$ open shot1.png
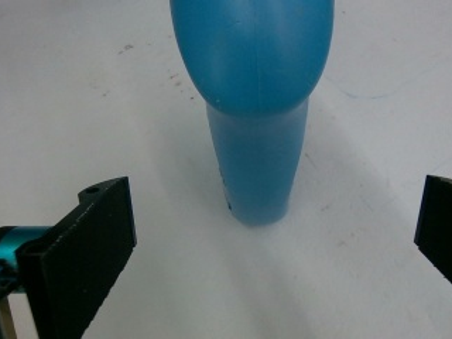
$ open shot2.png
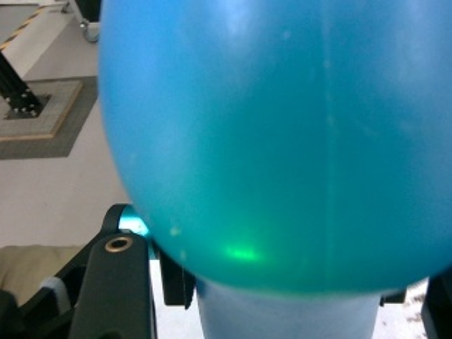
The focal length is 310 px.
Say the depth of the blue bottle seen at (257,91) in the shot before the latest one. Around 89 millimeters.
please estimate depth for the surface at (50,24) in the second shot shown Around 2128 millimeters.
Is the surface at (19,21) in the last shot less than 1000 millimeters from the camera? No.
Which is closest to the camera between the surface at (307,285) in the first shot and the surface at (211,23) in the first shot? The surface at (211,23) in the first shot.
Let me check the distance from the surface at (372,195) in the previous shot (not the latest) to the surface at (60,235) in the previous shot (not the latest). Around 213 millimeters.
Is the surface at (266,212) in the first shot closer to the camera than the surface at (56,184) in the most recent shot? Yes.
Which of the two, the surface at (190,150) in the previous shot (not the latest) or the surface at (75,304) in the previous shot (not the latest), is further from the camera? The surface at (190,150) in the previous shot (not the latest).
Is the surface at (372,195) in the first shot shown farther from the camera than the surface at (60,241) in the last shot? No.
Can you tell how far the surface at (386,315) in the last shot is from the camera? Around 216 millimeters.
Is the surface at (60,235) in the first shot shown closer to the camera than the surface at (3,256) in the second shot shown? Yes.
